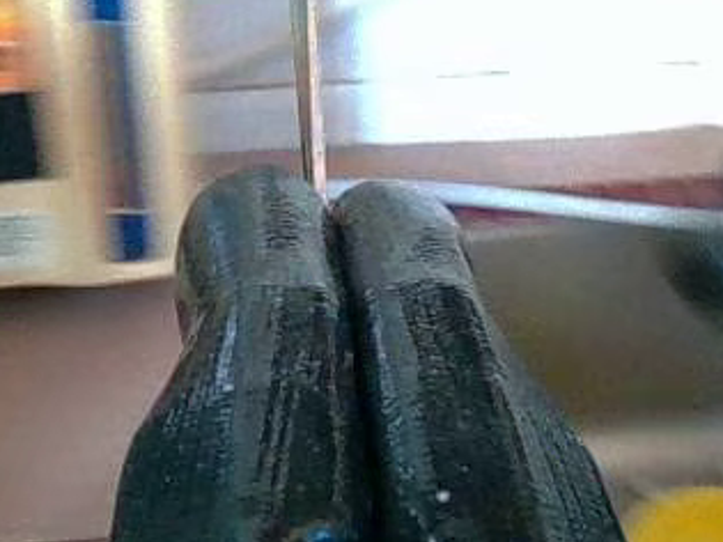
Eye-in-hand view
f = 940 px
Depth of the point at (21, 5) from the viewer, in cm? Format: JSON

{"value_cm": 27.3}

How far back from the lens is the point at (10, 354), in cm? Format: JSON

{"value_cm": 32.5}

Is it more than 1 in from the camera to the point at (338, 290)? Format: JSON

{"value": true}

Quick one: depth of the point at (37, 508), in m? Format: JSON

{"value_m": 0.266}

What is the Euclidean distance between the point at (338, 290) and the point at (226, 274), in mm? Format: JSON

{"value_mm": 10}

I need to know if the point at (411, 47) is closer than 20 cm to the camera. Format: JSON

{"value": false}

